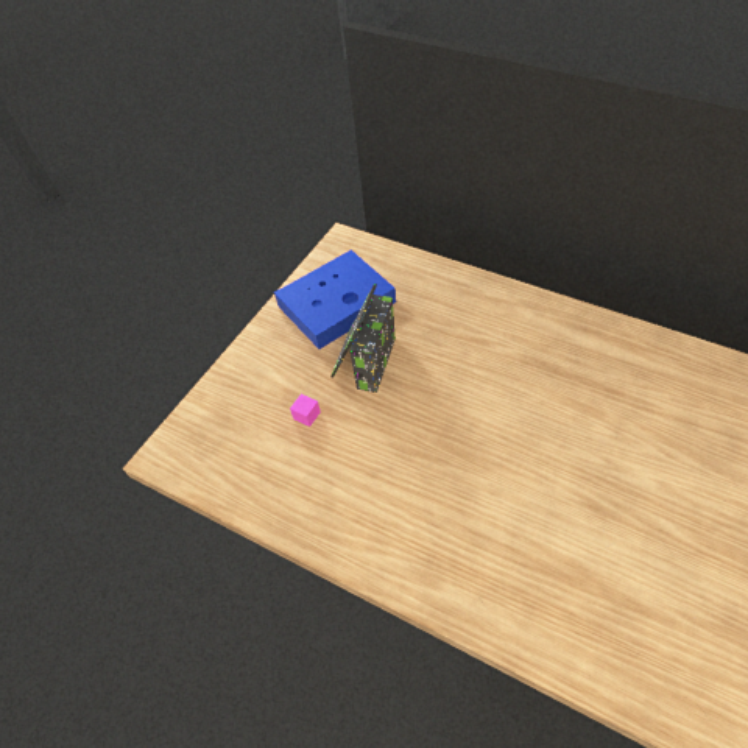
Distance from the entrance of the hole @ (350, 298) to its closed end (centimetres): 1
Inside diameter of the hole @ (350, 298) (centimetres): 3
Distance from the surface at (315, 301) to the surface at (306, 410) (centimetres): 21
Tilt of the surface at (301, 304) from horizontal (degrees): 1
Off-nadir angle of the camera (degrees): 37
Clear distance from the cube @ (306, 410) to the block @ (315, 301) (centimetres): 10
